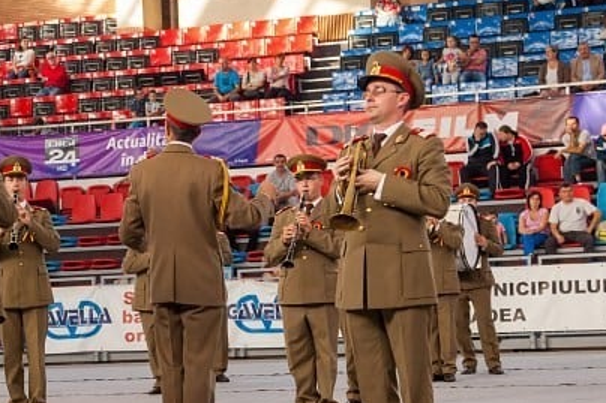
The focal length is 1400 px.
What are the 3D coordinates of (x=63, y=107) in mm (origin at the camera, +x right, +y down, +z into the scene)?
(-4975, -1973, 28984)

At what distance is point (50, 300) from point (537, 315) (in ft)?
29.5

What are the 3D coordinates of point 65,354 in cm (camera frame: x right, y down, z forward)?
(-353, 227, 2057)

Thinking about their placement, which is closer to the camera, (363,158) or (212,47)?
(363,158)

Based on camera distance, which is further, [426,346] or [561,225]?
[561,225]

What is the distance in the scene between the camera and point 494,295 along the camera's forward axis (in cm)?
1956

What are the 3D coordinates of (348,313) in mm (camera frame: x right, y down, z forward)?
(219, 544, 6784)

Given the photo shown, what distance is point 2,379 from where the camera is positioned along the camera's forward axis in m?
17.0

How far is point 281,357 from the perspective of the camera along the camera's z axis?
1986 centimetres

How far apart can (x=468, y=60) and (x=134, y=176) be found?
19610 mm

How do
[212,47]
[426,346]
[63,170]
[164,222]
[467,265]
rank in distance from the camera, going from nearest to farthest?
1. [426,346]
2. [164,222]
3. [467,265]
4. [63,170]
5. [212,47]

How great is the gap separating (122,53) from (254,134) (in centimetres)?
736

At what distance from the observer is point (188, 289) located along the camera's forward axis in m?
8.05

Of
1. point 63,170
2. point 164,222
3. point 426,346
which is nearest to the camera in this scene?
point 426,346

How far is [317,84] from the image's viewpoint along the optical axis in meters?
29.8

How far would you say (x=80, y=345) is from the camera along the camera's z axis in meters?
20.5

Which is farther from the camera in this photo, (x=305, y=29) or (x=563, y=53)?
(x=305, y=29)

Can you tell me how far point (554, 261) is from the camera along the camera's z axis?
63.8ft

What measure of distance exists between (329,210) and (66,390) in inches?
333

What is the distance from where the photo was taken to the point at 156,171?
821 centimetres

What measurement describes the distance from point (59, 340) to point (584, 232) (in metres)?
7.76

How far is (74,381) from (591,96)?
10622 millimetres

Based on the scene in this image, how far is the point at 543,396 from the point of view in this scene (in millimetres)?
12082
